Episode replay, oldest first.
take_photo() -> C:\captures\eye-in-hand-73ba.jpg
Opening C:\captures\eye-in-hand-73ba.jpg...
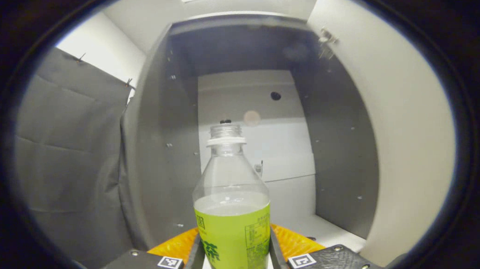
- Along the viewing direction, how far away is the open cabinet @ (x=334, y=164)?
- 331 mm
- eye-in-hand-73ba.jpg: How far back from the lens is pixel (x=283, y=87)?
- 534 mm
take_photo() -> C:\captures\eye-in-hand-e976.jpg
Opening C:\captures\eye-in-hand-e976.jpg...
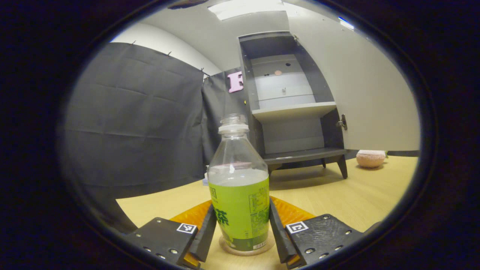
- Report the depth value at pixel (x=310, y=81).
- 603 mm
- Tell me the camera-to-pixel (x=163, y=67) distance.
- 899 mm
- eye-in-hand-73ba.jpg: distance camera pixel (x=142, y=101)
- 173 mm
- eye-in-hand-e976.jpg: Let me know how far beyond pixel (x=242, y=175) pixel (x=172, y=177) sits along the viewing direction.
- 744 mm
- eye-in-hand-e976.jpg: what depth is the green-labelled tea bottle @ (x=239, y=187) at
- 89 mm
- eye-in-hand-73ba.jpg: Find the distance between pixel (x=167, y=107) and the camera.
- 256 mm
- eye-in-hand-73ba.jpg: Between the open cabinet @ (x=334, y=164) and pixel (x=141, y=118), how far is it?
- 434 mm
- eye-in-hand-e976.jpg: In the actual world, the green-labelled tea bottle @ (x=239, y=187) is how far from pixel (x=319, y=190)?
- 395 mm
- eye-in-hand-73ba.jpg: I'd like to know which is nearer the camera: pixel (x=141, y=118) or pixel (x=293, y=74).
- pixel (x=141, y=118)
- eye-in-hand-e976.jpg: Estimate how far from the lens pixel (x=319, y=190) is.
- 312 mm
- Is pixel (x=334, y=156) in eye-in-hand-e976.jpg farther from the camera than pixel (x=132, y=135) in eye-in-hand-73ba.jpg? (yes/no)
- yes
